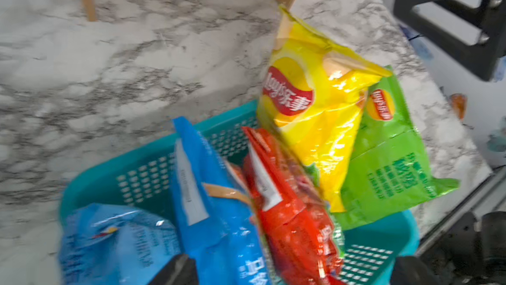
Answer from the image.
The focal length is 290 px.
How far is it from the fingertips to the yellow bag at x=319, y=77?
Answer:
21.3 cm.
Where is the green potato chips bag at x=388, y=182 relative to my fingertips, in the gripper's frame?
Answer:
Right by 11.3 cm, then down by 14.4 cm, then forward by 20.4 cm.
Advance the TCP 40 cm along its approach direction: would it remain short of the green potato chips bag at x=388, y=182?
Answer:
No.
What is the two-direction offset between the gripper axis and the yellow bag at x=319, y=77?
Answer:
Right by 2.7 cm, then down by 2.3 cm.
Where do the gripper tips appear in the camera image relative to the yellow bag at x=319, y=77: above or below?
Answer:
Below.
